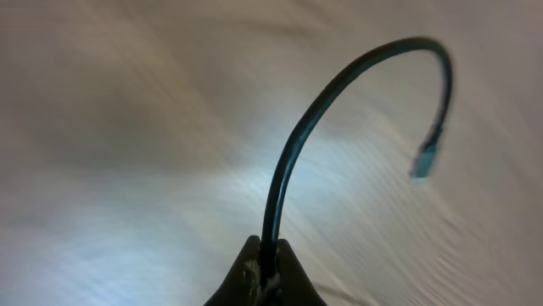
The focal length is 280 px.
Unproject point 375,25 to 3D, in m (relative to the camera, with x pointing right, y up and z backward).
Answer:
(0.090, 0.111, -0.239)

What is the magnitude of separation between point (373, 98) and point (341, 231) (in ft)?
0.418

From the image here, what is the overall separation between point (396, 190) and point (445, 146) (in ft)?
0.213

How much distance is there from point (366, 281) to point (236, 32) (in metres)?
0.262

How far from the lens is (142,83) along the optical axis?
0.214 metres

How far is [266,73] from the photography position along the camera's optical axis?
0.751 ft

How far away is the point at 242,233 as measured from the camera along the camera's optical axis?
0.245 meters

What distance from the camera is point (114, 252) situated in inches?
9.03

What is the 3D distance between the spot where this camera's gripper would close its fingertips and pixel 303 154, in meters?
0.155

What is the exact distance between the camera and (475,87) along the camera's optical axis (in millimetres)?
264

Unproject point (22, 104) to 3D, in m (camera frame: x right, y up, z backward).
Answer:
(-0.185, 0.036, -0.202)

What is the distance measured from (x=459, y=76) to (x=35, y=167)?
0.373 m

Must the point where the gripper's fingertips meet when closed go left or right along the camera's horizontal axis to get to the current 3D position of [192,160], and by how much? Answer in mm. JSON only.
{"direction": "left", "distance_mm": 66}

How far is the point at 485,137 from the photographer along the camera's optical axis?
274 millimetres

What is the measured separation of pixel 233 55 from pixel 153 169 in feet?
0.373

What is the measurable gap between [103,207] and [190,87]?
0.395ft

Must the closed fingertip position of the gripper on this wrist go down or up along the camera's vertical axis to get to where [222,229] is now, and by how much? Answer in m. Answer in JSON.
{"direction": "down", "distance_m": 0.033}

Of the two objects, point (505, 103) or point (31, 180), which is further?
point (505, 103)

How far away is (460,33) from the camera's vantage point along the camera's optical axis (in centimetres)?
25.4

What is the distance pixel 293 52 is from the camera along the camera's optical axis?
0.755 ft

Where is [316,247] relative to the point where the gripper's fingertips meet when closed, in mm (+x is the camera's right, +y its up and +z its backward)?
(42, -55, -164)

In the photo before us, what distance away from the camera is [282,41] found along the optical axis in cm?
22.7

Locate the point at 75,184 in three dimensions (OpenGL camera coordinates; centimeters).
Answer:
(-15.7, -2.4, -21.7)

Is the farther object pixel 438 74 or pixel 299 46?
pixel 438 74

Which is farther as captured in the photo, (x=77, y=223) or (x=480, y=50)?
(x=480, y=50)
